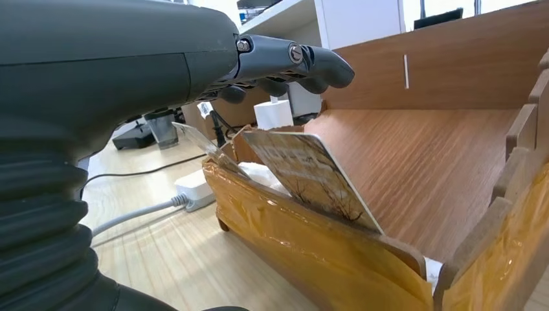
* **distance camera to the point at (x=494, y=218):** 8 centimetres
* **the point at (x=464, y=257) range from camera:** 8 centimetres
